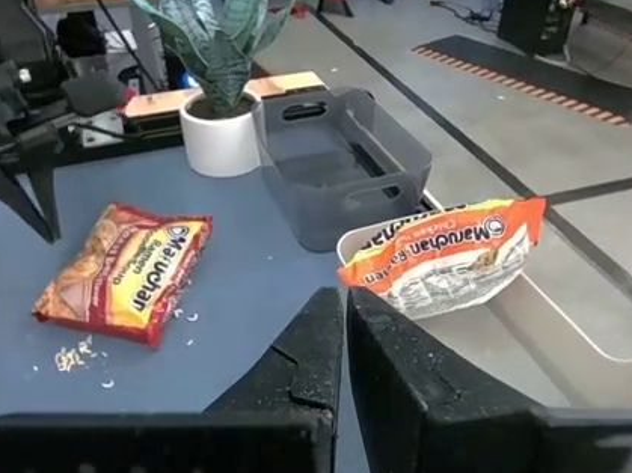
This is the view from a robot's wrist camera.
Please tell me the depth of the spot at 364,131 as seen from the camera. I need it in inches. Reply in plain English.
It's about 25.1 inches away.

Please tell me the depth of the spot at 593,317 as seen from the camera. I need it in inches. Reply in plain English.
It's about 58.8 inches away.

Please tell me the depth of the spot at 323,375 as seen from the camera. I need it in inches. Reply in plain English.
It's about 2.7 inches away.

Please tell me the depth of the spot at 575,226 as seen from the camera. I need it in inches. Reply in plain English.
It's about 72.2 inches away.

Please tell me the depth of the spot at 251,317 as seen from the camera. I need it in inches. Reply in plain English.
It's about 16.4 inches away.

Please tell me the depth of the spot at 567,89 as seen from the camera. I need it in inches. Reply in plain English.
It's about 109.4 inches away.

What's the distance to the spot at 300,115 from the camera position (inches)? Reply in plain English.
Roughly 25.0 inches.

